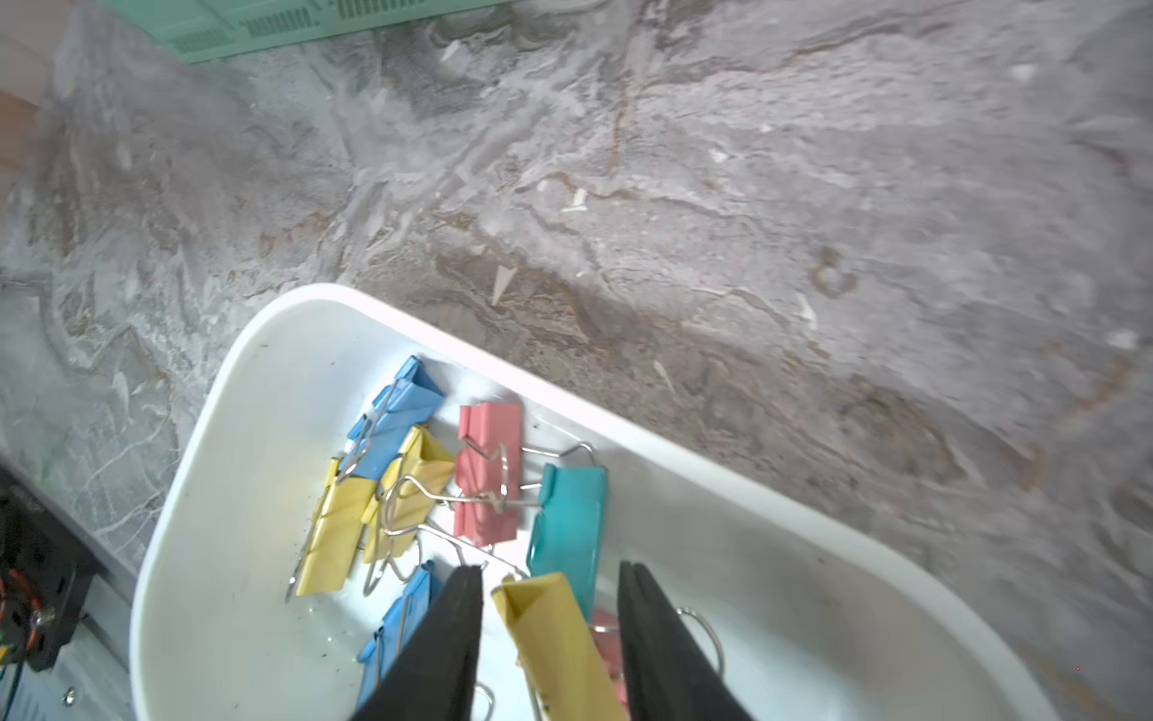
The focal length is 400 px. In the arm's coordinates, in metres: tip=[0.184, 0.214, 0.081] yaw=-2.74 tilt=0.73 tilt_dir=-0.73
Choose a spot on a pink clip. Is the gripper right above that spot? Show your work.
Pink clip: pixel (489, 467)
Going straight down, the gripper lands at: (556, 585)
Offset right in the picture ~ -0.045 m
Offset up in the picture ~ 0.021 m
Picture right, in the arm's axes = (cos(yaw), sin(yaw)) = (cos(-2.74), sin(-2.74)) = (-0.920, -0.391)
Picture up, in the arm's axes = (-sin(yaw), cos(yaw)) = (0.391, -0.920)
Move = offset right * picture right + offset up * picture up = -0.045 * (-0.920, -0.391) + 0.021 * (0.391, -0.920) = (0.050, -0.002) m
Goal = tip + move = (0.184, 0.214) + (0.050, -0.002) = (0.234, 0.212) m
Length of the move = sqrt(0.050**2 + (-0.002)**2) = 0.050 m
Lined up (within 0.02 m)? 0.050 >= 0.02, so no
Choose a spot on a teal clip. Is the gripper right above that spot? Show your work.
Teal clip: pixel (570, 525)
Going straight down, the gripper lands at: (556, 585)
Offset right in the picture ~ -0.014 m (measured parallel to the ground, though from here the point appears right of the landing spot)
Offset up in the picture ~ 0.004 m
Picture right, in the arm's axes = (cos(yaw), sin(yaw)) = (cos(-2.74), sin(-2.74)) = (-0.920, -0.391)
Picture up, in the arm's axes = (-sin(yaw), cos(yaw)) = (0.391, -0.920)
Move = offset right * picture right + offset up * picture up = -0.014 * (-0.920, -0.391) + 0.004 * (0.391, -0.920) = (0.014, 0.002) m
Goal = tip + move = (0.184, 0.214) + (0.014, 0.002) = (0.198, 0.216) m
Length of the move = sqrt(0.014**2 + 0.002**2) = 0.014 m
Lined up (within 0.02 m)? 0.014 < 0.02, so yes
